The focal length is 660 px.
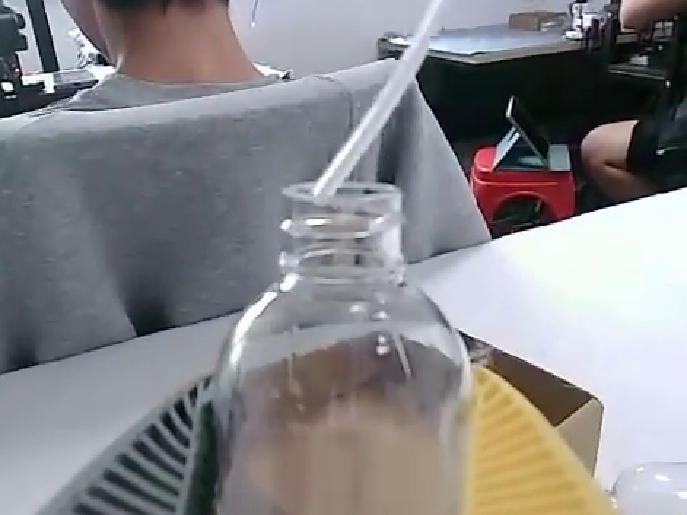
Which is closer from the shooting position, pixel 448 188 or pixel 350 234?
pixel 350 234

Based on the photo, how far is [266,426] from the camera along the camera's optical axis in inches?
3.96

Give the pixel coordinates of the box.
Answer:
(554,401)

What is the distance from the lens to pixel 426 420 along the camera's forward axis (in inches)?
3.96

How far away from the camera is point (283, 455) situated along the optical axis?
0.326ft

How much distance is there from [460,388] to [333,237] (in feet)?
0.105

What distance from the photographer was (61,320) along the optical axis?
0.456 meters

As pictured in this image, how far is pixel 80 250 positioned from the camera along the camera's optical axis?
43.7cm

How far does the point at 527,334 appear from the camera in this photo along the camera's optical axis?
433 millimetres

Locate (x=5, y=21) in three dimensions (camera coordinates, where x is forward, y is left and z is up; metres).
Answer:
(1.151, 0.603, 0.422)

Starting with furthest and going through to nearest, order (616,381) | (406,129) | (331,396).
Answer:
(406,129)
(616,381)
(331,396)

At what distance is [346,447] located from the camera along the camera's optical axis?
0.319ft

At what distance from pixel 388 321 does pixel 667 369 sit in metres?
0.340

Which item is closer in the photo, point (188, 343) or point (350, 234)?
point (350, 234)

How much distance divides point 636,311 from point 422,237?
0.543 ft

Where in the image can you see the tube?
(403, 75)

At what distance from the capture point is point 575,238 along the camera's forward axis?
54.6 centimetres

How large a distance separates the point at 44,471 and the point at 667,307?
15.68 inches

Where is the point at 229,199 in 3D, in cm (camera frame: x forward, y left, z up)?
(46.1, 8.0, 4.1)
